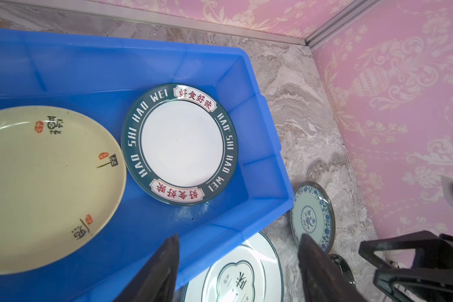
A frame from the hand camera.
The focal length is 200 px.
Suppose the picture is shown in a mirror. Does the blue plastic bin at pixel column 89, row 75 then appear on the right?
Yes
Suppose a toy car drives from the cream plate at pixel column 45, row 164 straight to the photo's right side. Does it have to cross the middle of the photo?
Yes
